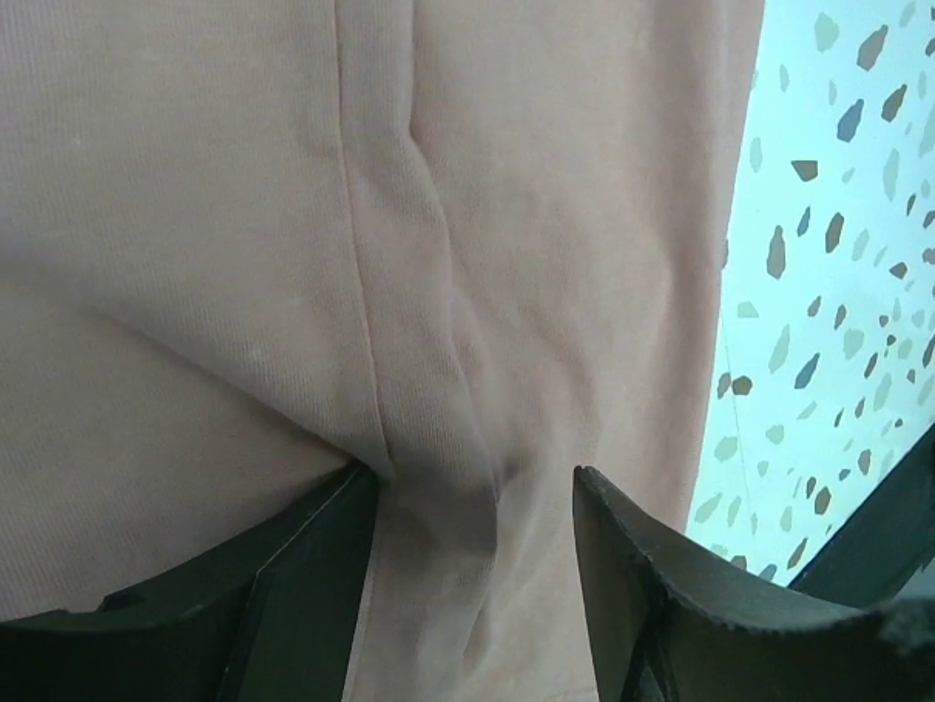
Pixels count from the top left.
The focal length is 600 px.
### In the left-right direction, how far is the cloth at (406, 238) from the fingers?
Left: 0.013 m.

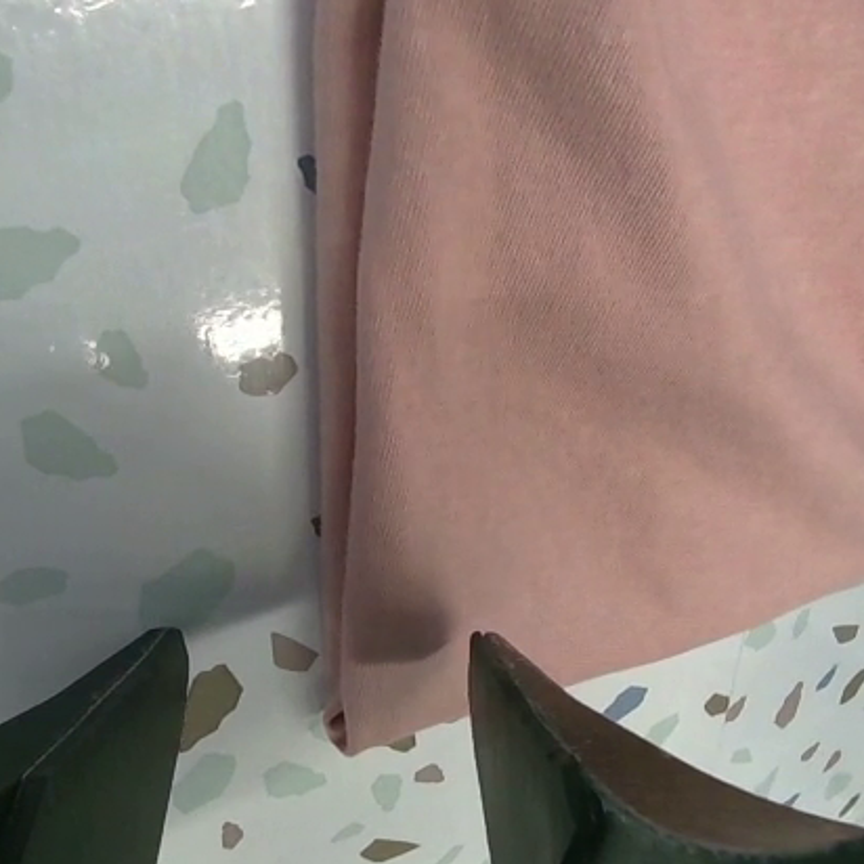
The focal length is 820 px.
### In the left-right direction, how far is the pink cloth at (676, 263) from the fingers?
Right: 0.058 m.

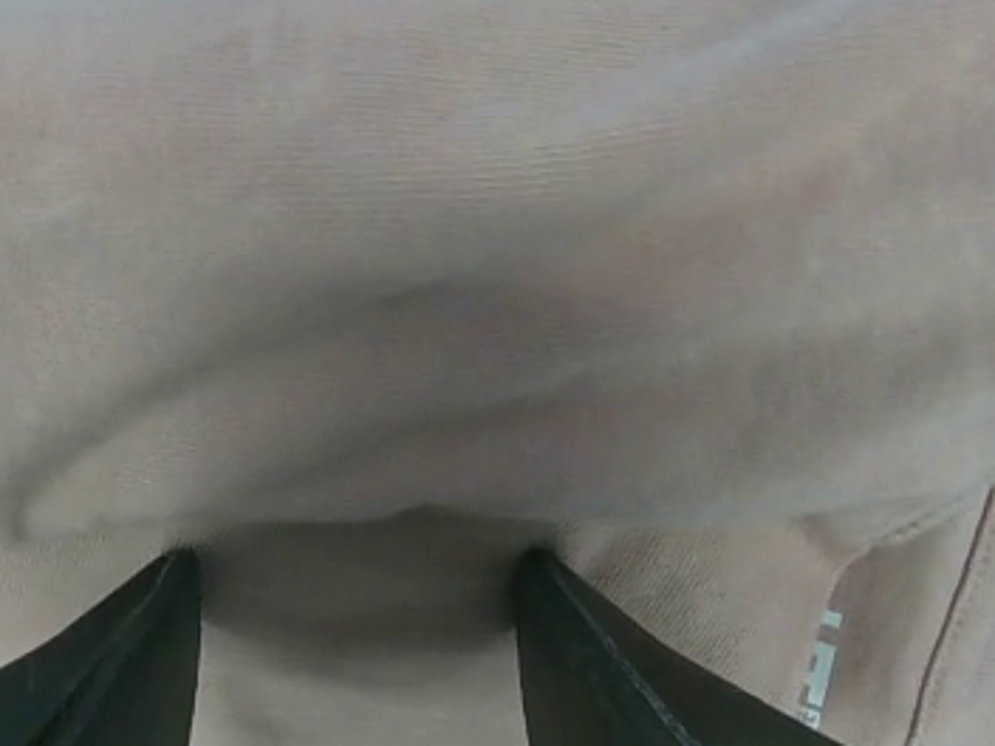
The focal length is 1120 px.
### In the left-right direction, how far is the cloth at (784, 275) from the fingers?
Right: 0.049 m.

